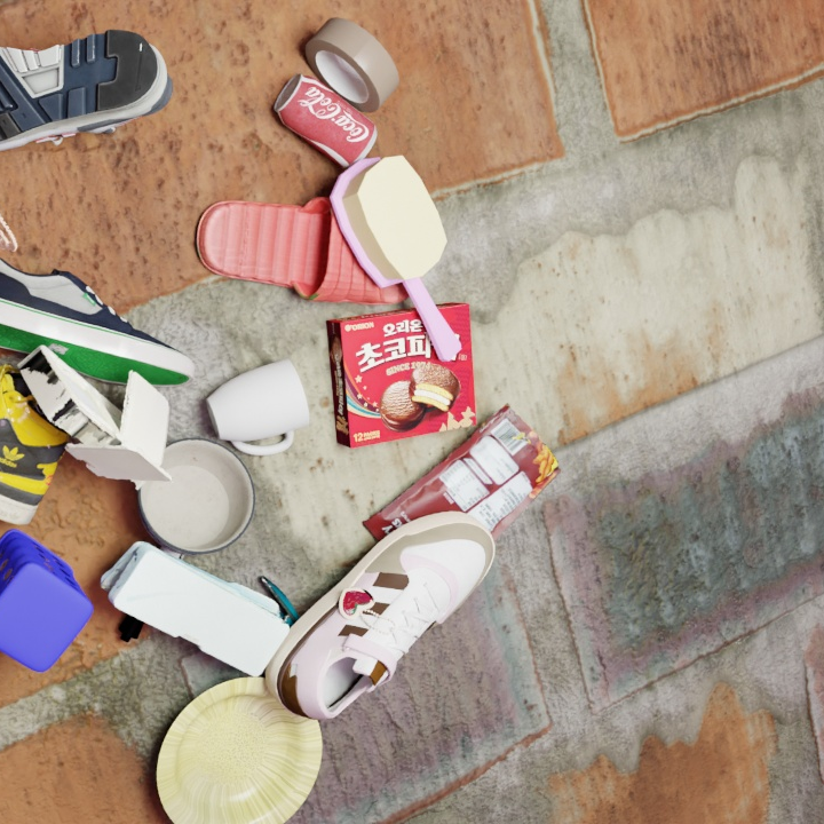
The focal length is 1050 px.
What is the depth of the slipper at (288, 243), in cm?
105.9
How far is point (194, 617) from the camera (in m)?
1.007
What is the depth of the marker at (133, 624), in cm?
106.8
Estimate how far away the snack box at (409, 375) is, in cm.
112.6
